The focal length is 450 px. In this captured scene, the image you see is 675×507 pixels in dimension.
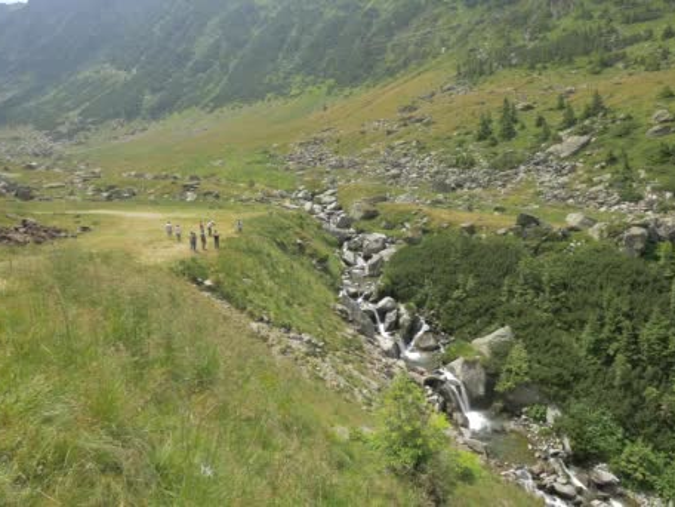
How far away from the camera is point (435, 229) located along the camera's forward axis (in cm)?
3968

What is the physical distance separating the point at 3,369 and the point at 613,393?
2295 cm

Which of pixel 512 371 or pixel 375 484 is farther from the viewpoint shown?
pixel 512 371

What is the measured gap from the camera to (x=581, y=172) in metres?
48.5

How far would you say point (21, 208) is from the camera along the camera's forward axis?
42.3 metres

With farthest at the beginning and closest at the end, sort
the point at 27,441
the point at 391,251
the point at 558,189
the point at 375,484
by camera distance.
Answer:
the point at 558,189 → the point at 391,251 → the point at 375,484 → the point at 27,441

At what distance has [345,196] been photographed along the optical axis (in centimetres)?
5755

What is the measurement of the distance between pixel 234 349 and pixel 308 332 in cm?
1100

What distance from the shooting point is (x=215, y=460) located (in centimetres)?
570

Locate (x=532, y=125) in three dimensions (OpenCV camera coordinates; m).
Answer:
(30.18, -19.82, 68.28)

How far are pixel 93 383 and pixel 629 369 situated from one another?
22766mm

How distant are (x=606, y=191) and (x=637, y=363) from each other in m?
27.4

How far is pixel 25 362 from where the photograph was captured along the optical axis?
675 cm

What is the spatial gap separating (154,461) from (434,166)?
210 feet

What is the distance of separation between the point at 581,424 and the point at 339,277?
779 inches

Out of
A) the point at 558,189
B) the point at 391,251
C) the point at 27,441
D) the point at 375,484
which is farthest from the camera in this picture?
the point at 558,189

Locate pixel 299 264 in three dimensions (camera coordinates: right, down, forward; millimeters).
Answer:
(-2707, 809, 33194)

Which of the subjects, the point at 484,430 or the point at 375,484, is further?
the point at 484,430

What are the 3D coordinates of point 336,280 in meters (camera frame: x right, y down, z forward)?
(0.00, 2.08, 34.39)

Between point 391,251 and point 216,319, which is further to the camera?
point 391,251

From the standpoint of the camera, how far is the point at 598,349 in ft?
73.6

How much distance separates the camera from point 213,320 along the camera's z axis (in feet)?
48.0

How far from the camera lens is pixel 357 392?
1811 cm
